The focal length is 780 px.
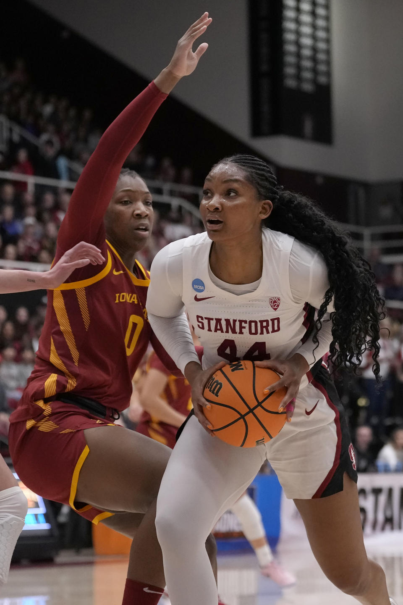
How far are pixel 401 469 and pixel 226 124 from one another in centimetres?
1106

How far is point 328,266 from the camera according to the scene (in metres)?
3.01

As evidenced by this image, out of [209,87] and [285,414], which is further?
[209,87]

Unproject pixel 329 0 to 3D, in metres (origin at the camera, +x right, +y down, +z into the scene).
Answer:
(3.21, -7.58, 19.45)

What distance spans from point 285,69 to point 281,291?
1604 centimetres

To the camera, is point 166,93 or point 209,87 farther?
point 209,87

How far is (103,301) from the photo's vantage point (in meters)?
3.33

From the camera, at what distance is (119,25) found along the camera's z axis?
18047mm

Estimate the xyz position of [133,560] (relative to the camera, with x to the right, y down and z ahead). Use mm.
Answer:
(-265, 1003, 3016)

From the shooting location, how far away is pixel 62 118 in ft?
52.5

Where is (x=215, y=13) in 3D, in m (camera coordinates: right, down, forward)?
(0.33, -6.80, 18.25)

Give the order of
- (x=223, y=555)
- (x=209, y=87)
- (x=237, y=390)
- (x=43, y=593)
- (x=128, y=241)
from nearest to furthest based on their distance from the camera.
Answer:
(x=237, y=390), (x=128, y=241), (x=43, y=593), (x=223, y=555), (x=209, y=87)

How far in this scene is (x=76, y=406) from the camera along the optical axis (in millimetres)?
3199

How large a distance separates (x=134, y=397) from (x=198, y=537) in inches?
158

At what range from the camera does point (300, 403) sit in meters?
3.18

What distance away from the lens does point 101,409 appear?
3.28 meters

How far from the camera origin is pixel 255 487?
8289 millimetres

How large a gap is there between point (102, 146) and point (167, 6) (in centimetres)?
1627

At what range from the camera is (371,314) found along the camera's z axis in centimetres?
311

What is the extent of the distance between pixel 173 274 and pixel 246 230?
339 mm

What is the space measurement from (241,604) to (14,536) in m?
2.51

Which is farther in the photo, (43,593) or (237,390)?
(43,593)

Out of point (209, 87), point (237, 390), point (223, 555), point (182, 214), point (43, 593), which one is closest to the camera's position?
point (237, 390)
